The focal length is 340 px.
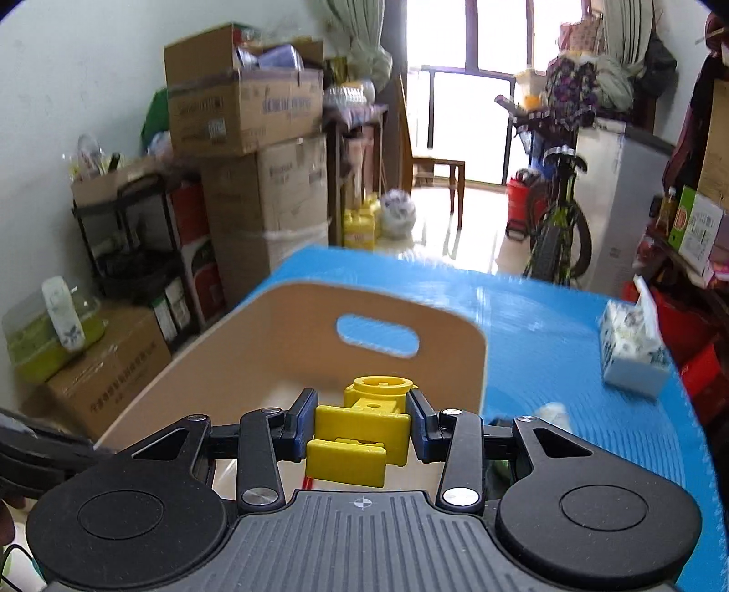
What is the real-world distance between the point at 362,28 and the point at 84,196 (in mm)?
1615

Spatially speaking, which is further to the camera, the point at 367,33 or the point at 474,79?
the point at 474,79

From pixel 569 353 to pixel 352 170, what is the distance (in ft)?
4.531

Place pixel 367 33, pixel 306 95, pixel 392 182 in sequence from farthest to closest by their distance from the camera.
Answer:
pixel 392 182 → pixel 367 33 → pixel 306 95

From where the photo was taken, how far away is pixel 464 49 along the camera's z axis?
85.74 inches

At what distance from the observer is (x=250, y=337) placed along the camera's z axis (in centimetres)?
29.8

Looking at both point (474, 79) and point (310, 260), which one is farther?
point (474, 79)

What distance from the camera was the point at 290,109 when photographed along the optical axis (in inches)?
34.48

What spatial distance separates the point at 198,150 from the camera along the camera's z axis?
0.777 meters

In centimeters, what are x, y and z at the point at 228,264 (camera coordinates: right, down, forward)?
(-46.8, -19.4, 110.0)

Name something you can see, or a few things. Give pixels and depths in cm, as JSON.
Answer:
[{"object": "bin", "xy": [255, 364], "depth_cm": 31.2}, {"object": "white bottle", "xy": [554, 412], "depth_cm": 28.3}, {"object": "tissue box", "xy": [634, 355], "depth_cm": 31.9}, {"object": "yellow plastic toy", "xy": [365, 433], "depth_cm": 11.3}]

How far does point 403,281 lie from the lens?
21.74 inches

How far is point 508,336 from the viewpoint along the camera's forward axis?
43.7 cm

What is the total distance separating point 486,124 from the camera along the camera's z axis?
257.8 centimetres

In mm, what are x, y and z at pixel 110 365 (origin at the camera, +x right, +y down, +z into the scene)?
(-690, 122, 738)

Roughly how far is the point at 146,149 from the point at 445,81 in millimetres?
2549

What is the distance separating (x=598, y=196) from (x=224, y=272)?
163.5cm

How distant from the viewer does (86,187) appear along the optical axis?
2.292ft
